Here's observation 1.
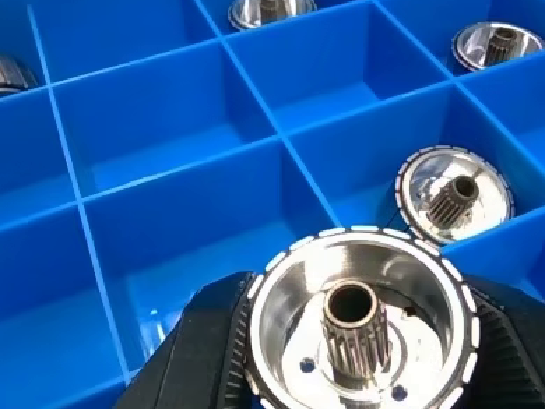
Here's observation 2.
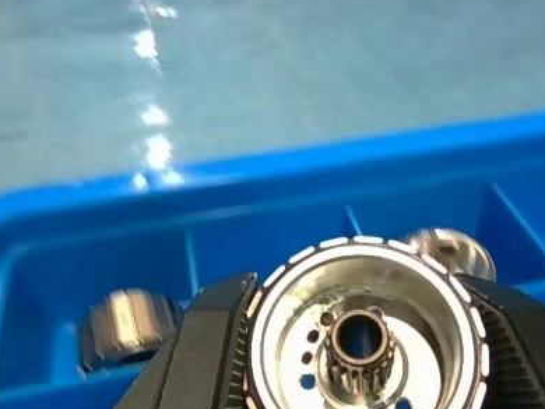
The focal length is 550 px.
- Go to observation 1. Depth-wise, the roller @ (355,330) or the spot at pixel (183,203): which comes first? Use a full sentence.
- Measured from the camera, the closer of the roller @ (355,330) and the spot at pixel (183,203) is the roller @ (355,330).
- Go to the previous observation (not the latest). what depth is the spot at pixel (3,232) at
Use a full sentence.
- Relative to the camera, the spot at pixel (3,232) sits at a depth of 132 mm.
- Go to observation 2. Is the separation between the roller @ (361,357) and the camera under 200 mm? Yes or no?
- yes
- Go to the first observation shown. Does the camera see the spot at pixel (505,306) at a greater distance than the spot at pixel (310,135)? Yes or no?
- no
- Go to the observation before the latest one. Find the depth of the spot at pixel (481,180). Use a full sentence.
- The distance between the lens and the spot at pixel (481,180) is 151 mm.
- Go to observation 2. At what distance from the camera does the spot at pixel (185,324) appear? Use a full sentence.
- The spot at pixel (185,324) lies at roughly 80 mm from the camera.
